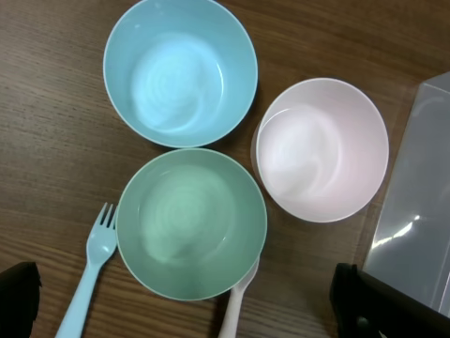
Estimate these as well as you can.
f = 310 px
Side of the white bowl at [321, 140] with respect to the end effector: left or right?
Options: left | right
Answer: right
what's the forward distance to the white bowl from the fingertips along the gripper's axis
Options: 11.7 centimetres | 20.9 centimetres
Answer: 20.9 centimetres
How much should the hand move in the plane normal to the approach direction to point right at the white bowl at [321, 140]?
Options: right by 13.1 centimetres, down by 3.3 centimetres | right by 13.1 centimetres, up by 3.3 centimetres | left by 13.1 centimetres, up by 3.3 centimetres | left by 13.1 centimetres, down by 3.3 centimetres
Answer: right by 13.1 centimetres, down by 3.3 centimetres
